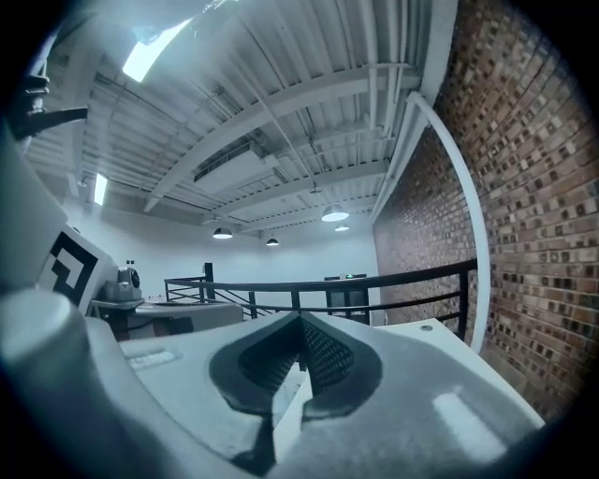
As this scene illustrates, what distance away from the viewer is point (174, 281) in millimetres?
2111

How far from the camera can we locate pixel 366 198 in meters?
4.530

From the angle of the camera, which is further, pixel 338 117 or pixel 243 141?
pixel 243 141

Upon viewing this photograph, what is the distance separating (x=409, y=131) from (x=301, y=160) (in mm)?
1537

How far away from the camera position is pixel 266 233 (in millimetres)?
6553

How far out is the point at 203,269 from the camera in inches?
126.41

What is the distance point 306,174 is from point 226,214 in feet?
8.437

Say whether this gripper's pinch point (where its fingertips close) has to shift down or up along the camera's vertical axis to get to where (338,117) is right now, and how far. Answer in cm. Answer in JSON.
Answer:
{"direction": "up", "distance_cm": 177.8}

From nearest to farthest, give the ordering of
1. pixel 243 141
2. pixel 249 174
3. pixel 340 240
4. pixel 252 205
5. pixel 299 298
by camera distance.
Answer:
1. pixel 299 298
2. pixel 243 141
3. pixel 249 174
4. pixel 252 205
5. pixel 340 240

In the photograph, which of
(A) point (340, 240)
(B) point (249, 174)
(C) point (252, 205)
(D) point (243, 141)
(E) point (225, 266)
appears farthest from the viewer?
(A) point (340, 240)

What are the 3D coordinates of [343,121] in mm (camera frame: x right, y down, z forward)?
(639, -1726, 1632)

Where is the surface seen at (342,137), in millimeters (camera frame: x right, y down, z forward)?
(682, -1653, 1934)

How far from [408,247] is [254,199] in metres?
3.690

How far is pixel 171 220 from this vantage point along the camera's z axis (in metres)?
3.398

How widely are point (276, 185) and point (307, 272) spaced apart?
418.4 cm

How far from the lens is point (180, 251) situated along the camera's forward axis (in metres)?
3.594

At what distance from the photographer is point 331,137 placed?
1.701 meters

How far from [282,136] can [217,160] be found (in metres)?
1.132

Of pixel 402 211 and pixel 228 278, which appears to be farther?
pixel 228 278

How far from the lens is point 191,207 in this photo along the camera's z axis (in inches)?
145.75

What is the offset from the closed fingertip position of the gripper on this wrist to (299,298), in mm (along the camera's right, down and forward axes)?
(1, 460, 1077)

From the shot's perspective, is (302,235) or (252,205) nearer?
(252,205)

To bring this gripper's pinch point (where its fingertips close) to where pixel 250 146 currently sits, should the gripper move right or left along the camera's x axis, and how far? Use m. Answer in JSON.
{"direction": "left", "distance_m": 0.688}

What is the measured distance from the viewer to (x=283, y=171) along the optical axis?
2.831m

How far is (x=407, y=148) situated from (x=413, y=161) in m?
0.212

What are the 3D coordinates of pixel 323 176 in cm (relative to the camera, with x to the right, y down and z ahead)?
(52.2, -141.9, 294.3)

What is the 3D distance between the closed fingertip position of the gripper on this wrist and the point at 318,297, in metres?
6.912
